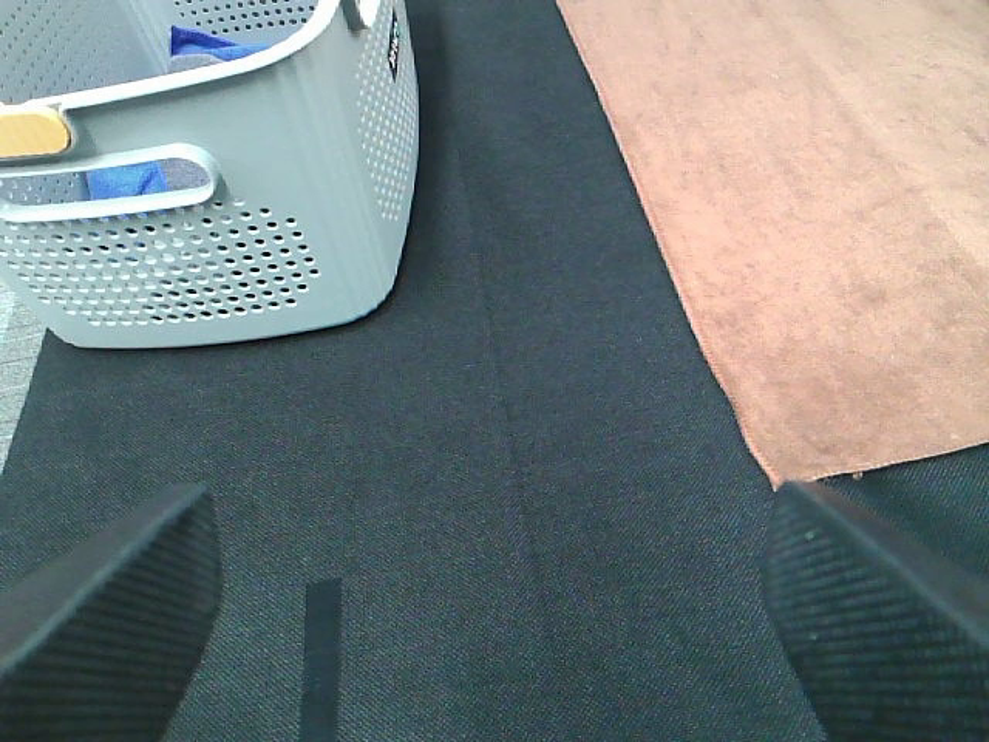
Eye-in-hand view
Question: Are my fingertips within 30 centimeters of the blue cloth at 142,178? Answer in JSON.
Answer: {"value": false}

